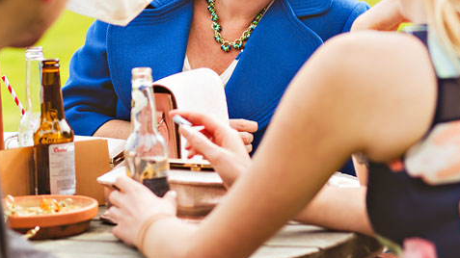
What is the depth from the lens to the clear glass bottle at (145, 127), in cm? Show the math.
Opposite edges: (148, 67), (152, 192)
Physical size parallel to the image plane ~ 30.9 cm
Apparent size = sqrt((152 - 148)**2 + (192 - 67)**2) = 125 px
Focal length ~ 870 px
Distance from the camera = focal length * physical size / apparent size = 870 * 30.9 / 125 = 215.1 cm
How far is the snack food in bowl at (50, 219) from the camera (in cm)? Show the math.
Opposite edges: (5, 216), (96, 216)
Physical size parallel to the image plane ~ 22.5 cm
Apparent size = 96 - 5 = 91 px
Distance from the camera = focal length * physical size / apparent size = 870 * 22.5 / 91 = 215.1 cm
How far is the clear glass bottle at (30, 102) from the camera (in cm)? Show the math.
Opposite edges: (35, 46), (27, 146)
Physical size parallel to the image plane ~ 29.1 cm
Apparent size = sqrt((35 - 27)**2 + (146 - 46)**2) = 100 px
Distance from the camera = focal length * physical size / apparent size = 870 * 29.1 / 100 = 253.2 cm
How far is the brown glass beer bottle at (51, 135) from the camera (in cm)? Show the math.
Opposite edges: (55, 58), (54, 194)
Physical size parallel to the image plane ~ 35.9 cm
Apparent size = sqrt((55 - 54)**2 + (194 - 58)**2) = 136 px
Distance from the camera = focal length * physical size / apparent size = 870 * 35.9 / 136 = 229.7 cm
